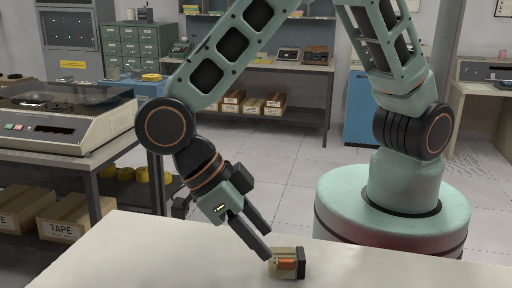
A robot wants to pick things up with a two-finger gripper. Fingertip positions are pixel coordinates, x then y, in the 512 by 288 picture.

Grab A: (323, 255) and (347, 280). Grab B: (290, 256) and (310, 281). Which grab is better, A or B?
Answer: B

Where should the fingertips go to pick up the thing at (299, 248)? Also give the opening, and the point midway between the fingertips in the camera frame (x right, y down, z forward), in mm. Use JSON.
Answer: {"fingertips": [[288, 268], [311, 268]], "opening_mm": 35, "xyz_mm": [67, 190, 602]}

